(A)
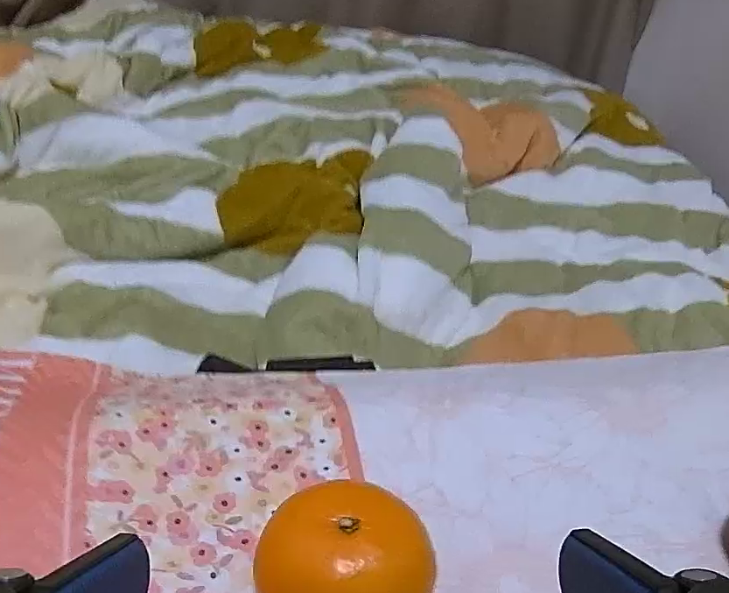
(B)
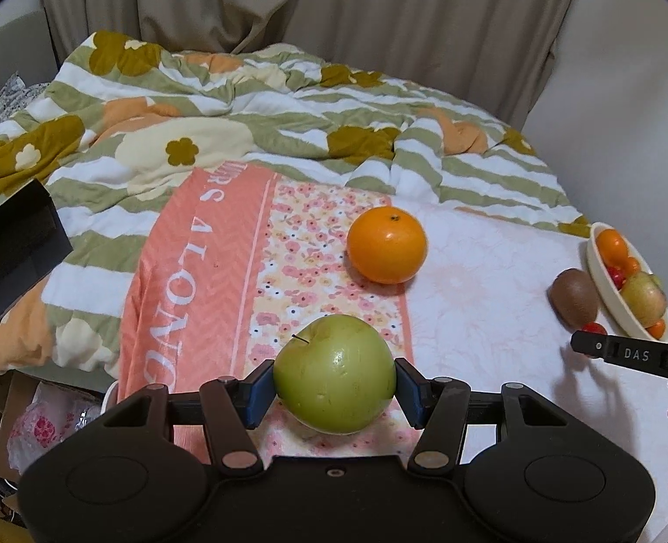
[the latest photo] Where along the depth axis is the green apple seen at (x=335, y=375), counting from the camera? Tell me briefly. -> 11.9 cm from the camera.
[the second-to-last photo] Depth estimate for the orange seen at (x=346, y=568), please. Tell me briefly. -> That's 17.8 cm.
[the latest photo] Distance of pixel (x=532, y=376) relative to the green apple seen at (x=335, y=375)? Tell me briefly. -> 19.4 cm
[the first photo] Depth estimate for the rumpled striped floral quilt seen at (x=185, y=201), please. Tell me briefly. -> Looks like 65.6 cm.
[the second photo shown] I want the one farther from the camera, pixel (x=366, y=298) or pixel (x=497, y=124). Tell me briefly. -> Pixel (x=497, y=124) lies farther out.
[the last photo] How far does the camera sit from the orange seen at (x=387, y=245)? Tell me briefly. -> 21.4 cm or so.
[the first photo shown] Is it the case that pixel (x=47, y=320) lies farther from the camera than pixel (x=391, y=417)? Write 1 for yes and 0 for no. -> 1
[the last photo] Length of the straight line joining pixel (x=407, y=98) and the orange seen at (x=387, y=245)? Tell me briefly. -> I'd say 91.7 cm.
